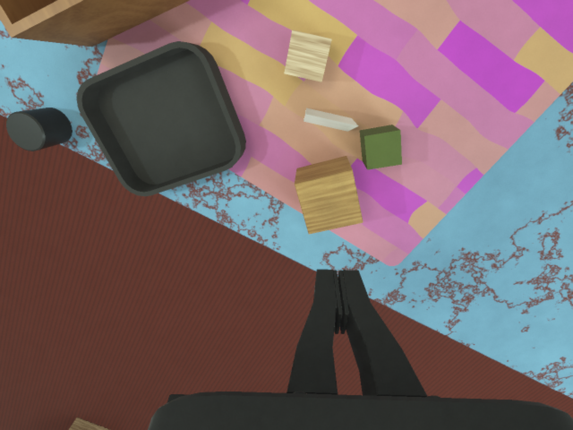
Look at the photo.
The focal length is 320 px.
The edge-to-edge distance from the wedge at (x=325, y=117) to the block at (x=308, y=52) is 0.026 m.
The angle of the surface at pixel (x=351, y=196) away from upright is 90°.
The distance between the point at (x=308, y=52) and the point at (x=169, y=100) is 0.144 m.
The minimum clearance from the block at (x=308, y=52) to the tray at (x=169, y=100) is 0.059 m.
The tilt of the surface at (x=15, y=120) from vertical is 90°.
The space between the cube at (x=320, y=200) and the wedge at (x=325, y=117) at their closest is 0.024 m.
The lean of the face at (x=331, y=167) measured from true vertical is 0°.
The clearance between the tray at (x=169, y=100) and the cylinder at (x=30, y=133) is 0.036 m.
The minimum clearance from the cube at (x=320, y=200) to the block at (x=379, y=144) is 0.014 m.
